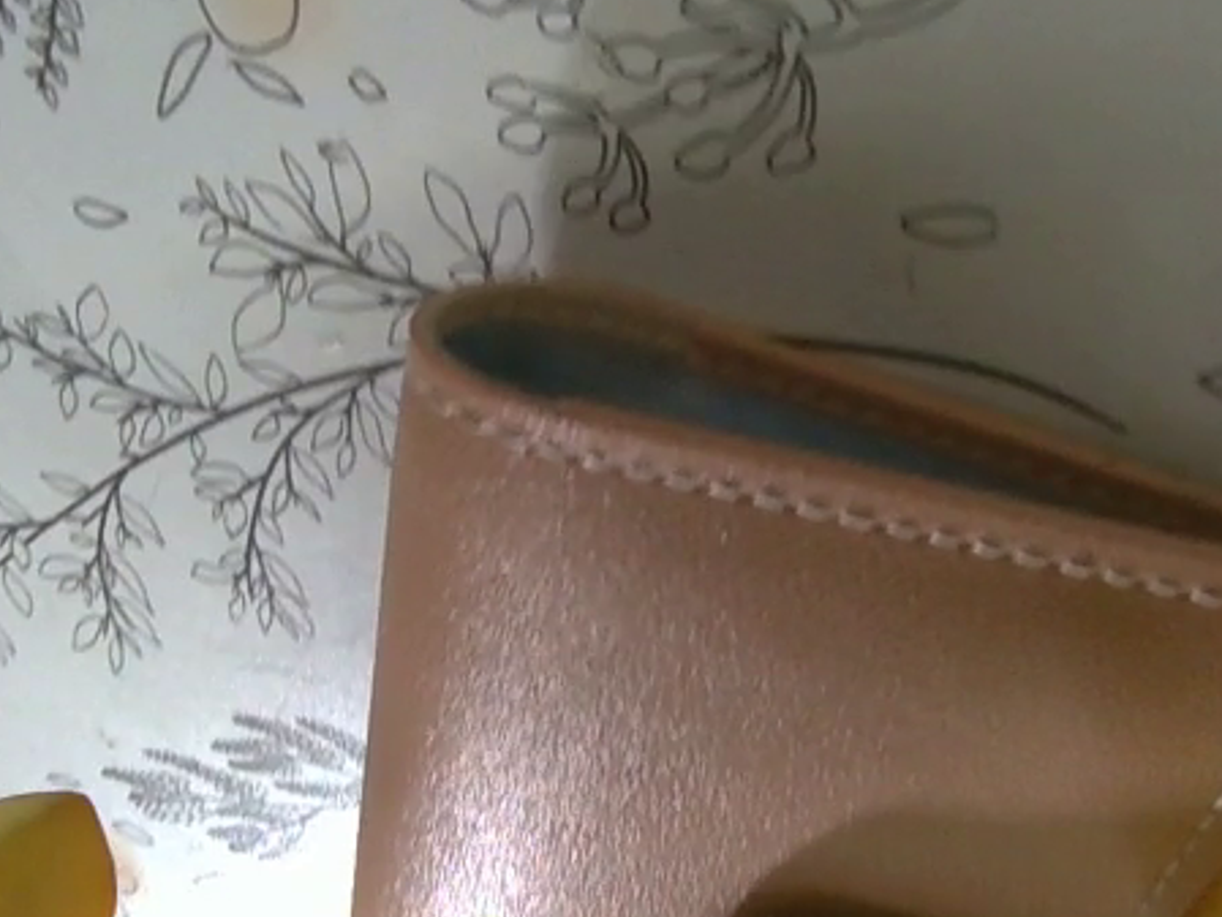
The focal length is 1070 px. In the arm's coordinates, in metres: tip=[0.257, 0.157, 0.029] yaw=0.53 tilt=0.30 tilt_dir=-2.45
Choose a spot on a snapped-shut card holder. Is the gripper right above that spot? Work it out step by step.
Snapped-shut card holder: pixel (831, 719)
Going straight down, the gripper lands at: (639, 839)
Gap right in the image ≈ 0.015 m
Gap up in the image ≈ 0.020 m
Image right, in the arm's axes = (cos(yaw), sin(yaw)) = (cos(0.53), sin(0.53)) = (0.863, 0.506)
Image up, in the arm's axes = (-sin(yaw), cos(yaw)) = (-0.506, 0.863)
Move = gap right × image right + gap up × image up = 0.015 × (0.863, 0.506) + 0.020 × (-0.506, 0.863) = (0.003, 0.025) m
New position = tip + move = (0.257, 0.157) + (0.003, 0.025) = (0.260, 0.182) m
Length of the move = √(0.003² + 0.025²) = 0.025 m
Lined up (within 0.02 m)? 0.025 ≥ 0.02, so no
